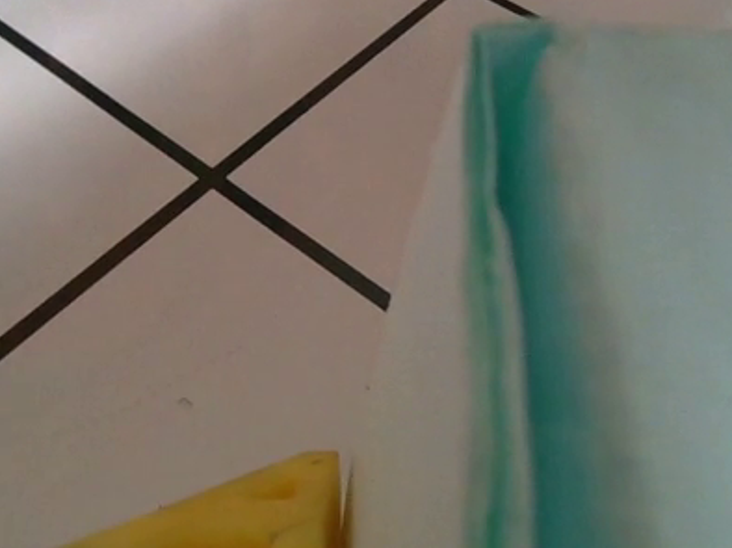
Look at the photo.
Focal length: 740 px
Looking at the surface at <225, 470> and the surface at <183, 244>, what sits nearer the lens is the surface at <225, 470>.
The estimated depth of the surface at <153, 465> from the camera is 12.4 centimeters.
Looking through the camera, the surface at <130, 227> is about 14.9 centimeters away.
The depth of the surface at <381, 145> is 16.8 centimeters.
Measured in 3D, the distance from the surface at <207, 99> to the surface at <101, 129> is 2.5 centimeters.
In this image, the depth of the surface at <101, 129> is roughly 16.3 centimeters.
